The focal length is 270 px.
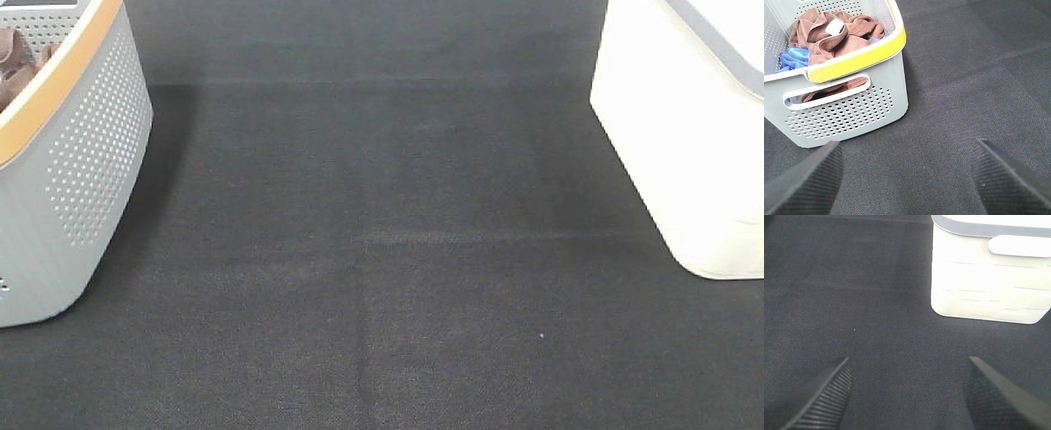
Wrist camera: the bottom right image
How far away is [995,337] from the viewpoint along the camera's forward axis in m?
0.405

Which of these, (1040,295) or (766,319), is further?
(766,319)

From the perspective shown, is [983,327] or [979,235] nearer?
[979,235]

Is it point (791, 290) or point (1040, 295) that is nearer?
point (1040, 295)

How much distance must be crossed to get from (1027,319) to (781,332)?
368 mm

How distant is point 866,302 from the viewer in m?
0.452

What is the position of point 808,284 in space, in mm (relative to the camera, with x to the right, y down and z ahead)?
(-174, -67, 480)

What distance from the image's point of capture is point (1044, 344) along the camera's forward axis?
1.305 ft

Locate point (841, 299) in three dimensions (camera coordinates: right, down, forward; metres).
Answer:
(-0.112, -0.040, 0.458)

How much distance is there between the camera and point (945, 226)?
26.7 cm

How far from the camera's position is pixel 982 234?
26.3 centimetres

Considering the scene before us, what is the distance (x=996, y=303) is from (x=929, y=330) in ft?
0.343

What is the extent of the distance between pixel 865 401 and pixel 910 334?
11.7 centimetres

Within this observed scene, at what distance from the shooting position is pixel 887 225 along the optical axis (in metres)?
0.564

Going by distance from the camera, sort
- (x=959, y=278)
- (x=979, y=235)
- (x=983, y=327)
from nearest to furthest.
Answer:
1. (x=979, y=235)
2. (x=959, y=278)
3. (x=983, y=327)

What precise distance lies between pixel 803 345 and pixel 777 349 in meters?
0.038

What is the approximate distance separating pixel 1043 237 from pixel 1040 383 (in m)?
0.199

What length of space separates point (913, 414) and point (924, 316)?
0.508 feet

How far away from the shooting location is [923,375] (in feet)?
1.227

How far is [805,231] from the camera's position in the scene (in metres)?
0.563

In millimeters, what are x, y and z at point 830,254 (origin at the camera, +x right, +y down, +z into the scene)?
(-148, -129, 520)

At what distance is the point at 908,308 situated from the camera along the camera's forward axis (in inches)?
17.43

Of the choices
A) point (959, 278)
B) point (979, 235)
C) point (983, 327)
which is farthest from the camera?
point (983, 327)
